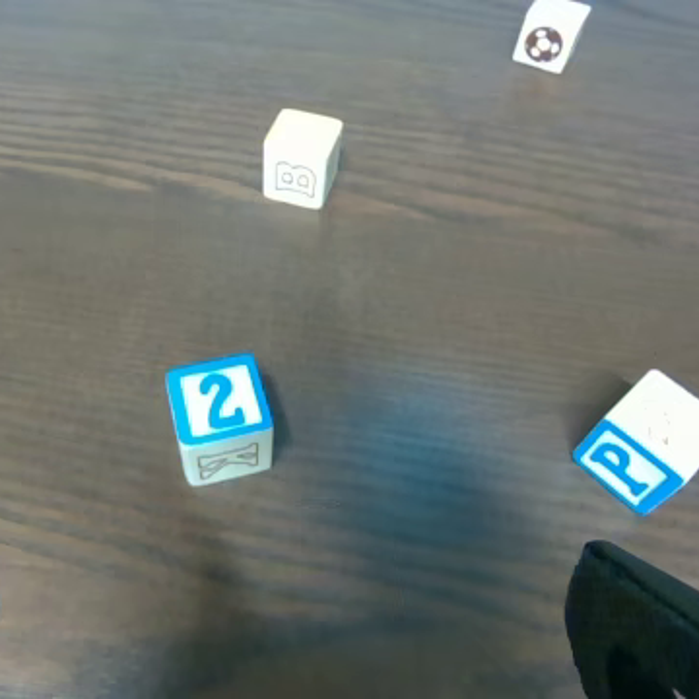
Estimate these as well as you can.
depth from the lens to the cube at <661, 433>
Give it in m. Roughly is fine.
approximately 0.20 m
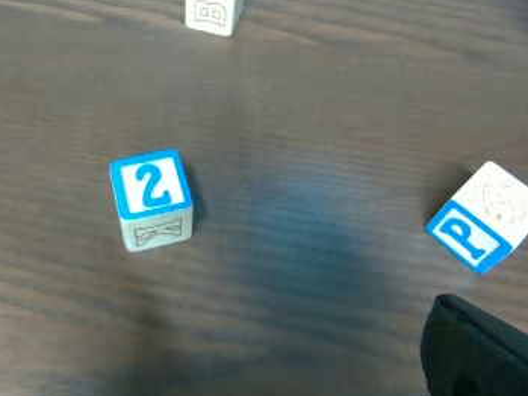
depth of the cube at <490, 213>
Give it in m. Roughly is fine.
approximately 0.20 m
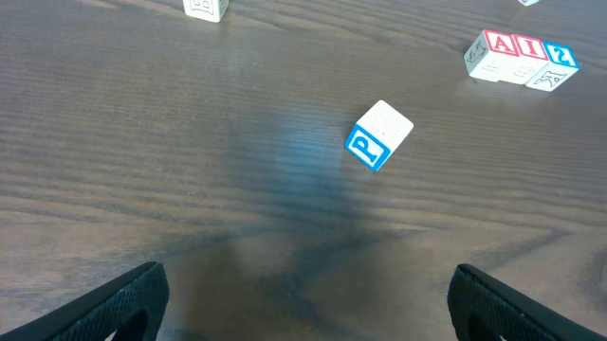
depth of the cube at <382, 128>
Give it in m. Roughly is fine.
approximately 0.20 m
